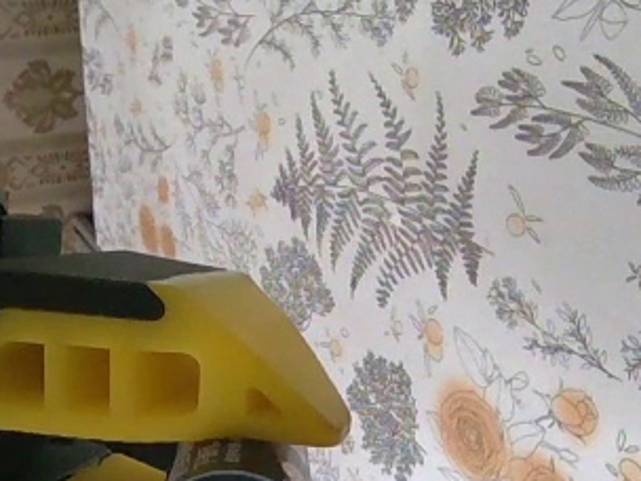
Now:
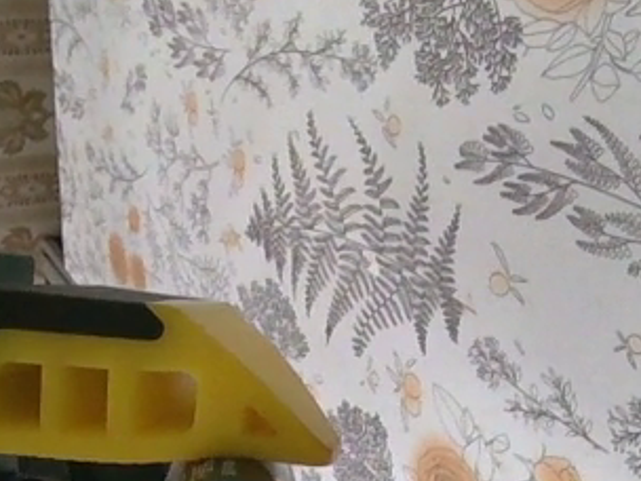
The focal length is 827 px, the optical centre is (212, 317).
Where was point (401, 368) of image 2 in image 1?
[423, 315]
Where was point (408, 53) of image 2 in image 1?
[424, 6]
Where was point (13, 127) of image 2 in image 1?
[44, 106]
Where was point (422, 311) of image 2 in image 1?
[443, 257]
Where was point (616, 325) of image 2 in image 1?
[627, 256]
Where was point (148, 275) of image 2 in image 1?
[178, 243]
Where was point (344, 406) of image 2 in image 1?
[369, 357]
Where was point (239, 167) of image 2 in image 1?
[264, 130]
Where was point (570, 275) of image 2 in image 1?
[583, 211]
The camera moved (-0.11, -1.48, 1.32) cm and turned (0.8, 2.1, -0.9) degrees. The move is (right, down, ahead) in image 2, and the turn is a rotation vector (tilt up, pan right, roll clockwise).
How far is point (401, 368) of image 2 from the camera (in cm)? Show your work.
Same point in image 1: (423, 315)
Lens distortion: small
Without the rotation = (423, 315) rotated by (-0.8, -2.1, 0.9) degrees = (391, 330)
Disparity in y = 330 − 368 = -38 px
Pixels from centre = 330 − 317 = 13 px
Depth = (focal length × move down − pixels from centre × move ahead) / disparity = (827 × (-1.48) − 13 × 1.32) / (-38) = (-1223.96 − 17.16) / (-38) = -1241.12 / (-38) = 32.7 cm
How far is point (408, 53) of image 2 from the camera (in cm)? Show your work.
Same point in image 1: (424, 6)
Lens distortion: small
Without the rotation = (424, 6) rotated by (-0.8, -2.1, 0.9) degrees = (396, 25)
Disparity in y = 25 − 53 = -28 px
Pixels from centre = 25 − 317 = -292 px
Depth = (focal length × move down − pixels from centre × move ahead) / disparity = (827 × (-1.48) − (-292) × 1.32) / (-28) = (-1223.96 − (-385.44)) / (-28) = -838.52 / (-28) = 29.9 cm
